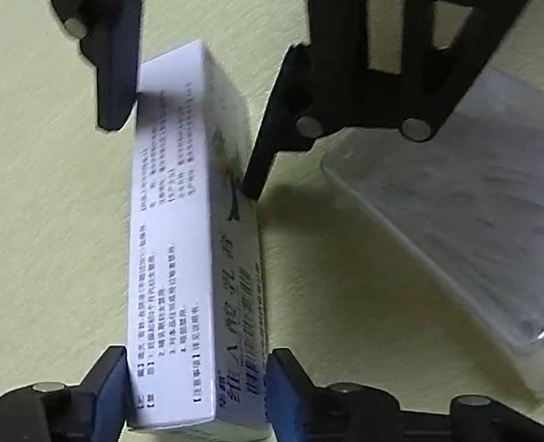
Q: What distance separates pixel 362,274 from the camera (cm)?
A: 15.6 cm
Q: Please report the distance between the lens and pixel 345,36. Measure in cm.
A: 10.9 cm
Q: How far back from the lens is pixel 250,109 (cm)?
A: 20.4 cm
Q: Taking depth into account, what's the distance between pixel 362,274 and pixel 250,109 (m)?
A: 0.078 m
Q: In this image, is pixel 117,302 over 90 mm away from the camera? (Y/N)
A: Y
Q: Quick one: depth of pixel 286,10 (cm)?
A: 21.7 cm
